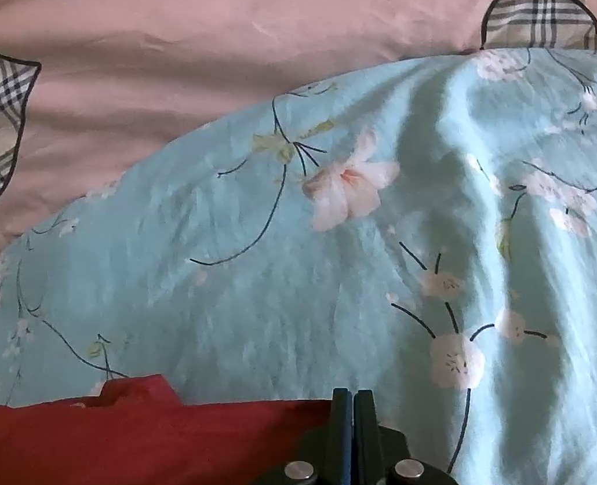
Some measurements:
Estimate the camera's range to point x=193, y=345. Give it in cm.
=> 21.5
Checking: how far is point x=180, y=349 from my camera right now in cm?
=> 22.0
What is the depth value of point x=98, y=350 in cm?
=> 25.3
Do you think point x=138, y=221 or point x=91, y=182 is closer to the camera?
=> point x=138, y=221
For this image, determine the depth of point x=121, y=142. Give it in cm.
=> 30.9
distance camera point x=269, y=35
Give it in cm.
=> 25.9
